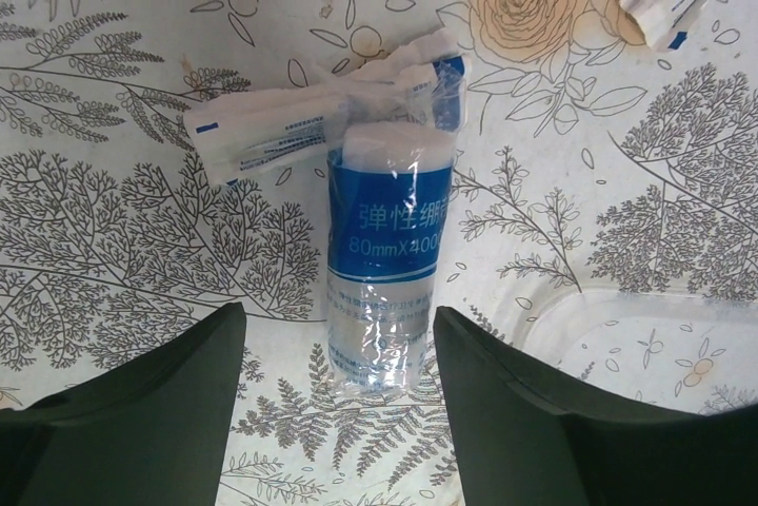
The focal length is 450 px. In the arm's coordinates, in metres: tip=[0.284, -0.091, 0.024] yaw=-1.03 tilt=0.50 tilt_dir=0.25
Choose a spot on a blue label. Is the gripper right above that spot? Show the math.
Blue label: pixel (386, 206)
Spot straight below the gripper: (341, 314)
Error right in the picture: about 0.011 m
Error up in the picture: about 0.041 m
Picture right, in the arm's axes = (cos(yaw), sin(yaw)) = (cos(-1.03), sin(-1.03)) = (0.515, -0.857)
Picture up, in the arm's axes = (-sin(yaw), cos(yaw)) = (0.857, 0.515)
Move = error right * picture right + error up * picture up = 0.011 * (0.515, -0.857) + 0.041 * (0.857, 0.515) = (0.041, 0.012) m
New position = tip + move = (0.284, -0.091) + (0.041, 0.012) = (0.325, -0.079) m
Distance to move = sqrt(0.041^2 + 0.012^2) = 0.043 m
Lined up (within 0.02 m)? 0.043 >= 0.02, so no
